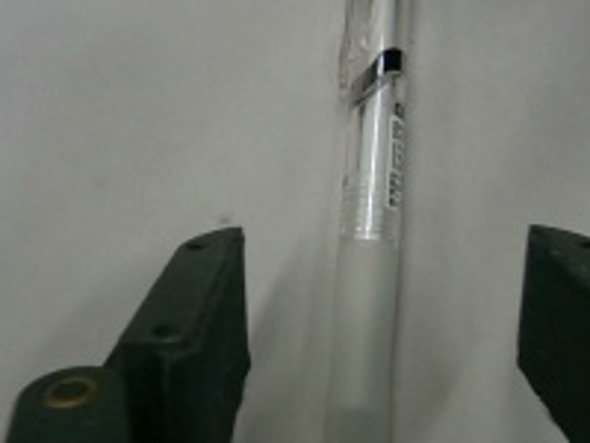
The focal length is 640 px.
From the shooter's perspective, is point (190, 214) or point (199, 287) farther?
point (190, 214)

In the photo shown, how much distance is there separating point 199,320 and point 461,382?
0.067 m

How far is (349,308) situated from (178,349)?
5.4cm

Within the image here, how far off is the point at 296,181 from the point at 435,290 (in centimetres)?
3.6

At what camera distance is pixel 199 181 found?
134 mm

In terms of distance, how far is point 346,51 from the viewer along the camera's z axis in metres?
0.139

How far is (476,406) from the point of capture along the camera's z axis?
0.388ft

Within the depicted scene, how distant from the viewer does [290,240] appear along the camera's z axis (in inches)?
5.09

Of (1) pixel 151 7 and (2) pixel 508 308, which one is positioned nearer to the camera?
(2) pixel 508 308

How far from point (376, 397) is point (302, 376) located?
0.62 inches

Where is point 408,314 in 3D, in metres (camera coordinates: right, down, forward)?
(0.022, 0.018, 0.124)

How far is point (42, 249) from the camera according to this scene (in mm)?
128

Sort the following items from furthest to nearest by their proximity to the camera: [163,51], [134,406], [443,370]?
1. [163,51]
2. [443,370]
3. [134,406]

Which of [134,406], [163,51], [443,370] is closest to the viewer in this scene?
[134,406]

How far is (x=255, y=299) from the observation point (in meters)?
0.125

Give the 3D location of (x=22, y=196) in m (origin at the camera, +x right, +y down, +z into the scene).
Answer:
(-0.055, -0.005, 0.132)

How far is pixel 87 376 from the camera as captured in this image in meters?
0.066

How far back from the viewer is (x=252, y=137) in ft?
0.451

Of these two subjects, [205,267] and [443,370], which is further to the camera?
[443,370]

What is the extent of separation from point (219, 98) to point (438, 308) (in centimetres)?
6.4

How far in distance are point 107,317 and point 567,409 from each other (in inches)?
3.26

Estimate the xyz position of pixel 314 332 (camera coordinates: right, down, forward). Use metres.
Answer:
(0.004, 0.021, 0.123)

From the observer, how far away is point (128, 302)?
12.5cm
